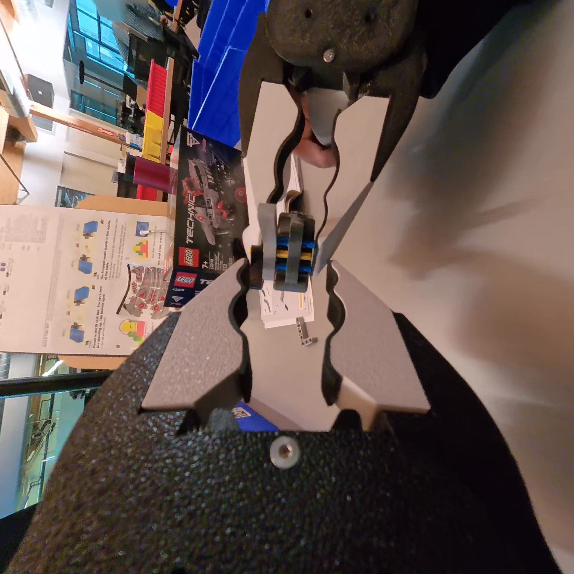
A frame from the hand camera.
How much more distant than the surface at (546,337) is the surface at (34,450)?
=> approx. 4.436 m
Okay, the surface at (197,218) versus the surface at (517,47): which one's closer to the camera?
=> the surface at (517,47)
Which one is farther, camera-wise: the surface at (177,540) or the surface at (530,158)?
=> the surface at (530,158)
what depth is the surface at (506,373) at
=> approx. 0.151 m
